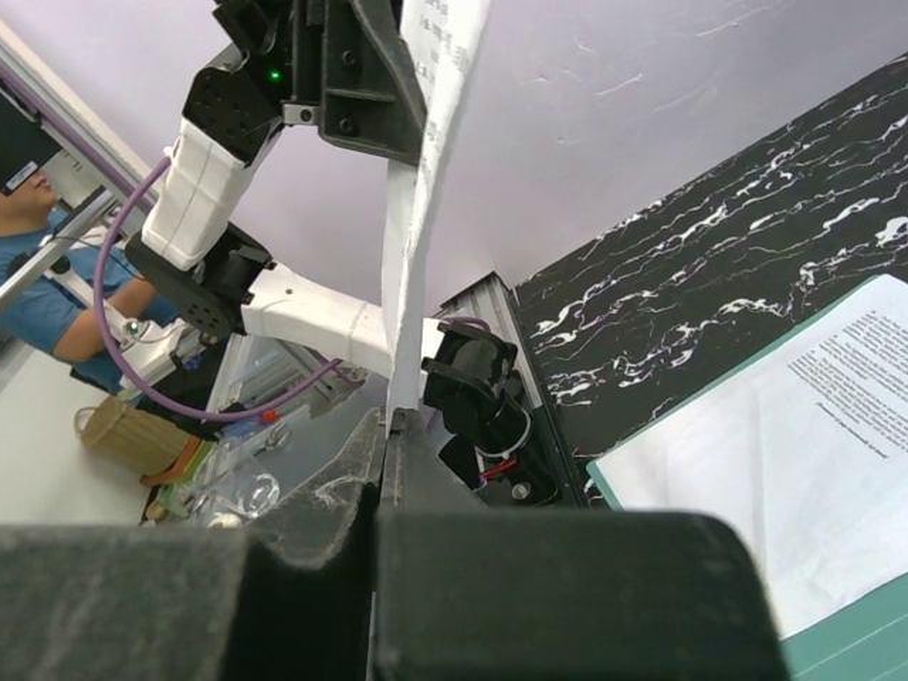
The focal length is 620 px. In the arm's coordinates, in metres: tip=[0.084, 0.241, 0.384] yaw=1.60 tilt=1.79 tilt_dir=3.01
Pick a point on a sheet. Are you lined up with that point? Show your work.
Sheet: pixel (844, 447)
Where the gripper would land if it went straight down: below the image
Offset right in the image ≈ 0.145 m
Offset up in the image ≈ 0.211 m
Image right, in the arm's axes = (cos(yaw), sin(yaw)) = (cos(1.60), sin(1.60)) = (-0.029, 1.000)
Image up, in the arm's axes = (-sin(yaw), cos(yaw)) = (-1.000, -0.029)
Move = offset right × image right + offset up × image up = 0.145 × (-0.029, 1.000) + 0.211 × (-1.000, -0.029) = (-0.215, 0.139) m
New position = tip + move = (0.084, 0.241) + (-0.215, 0.139) = (-0.131, 0.380) m
Distance to move = √((-0.215)² + 0.139²) = 0.256 m
Lined up (within 0.02 m)? 0.256 ≥ 0.02, so no
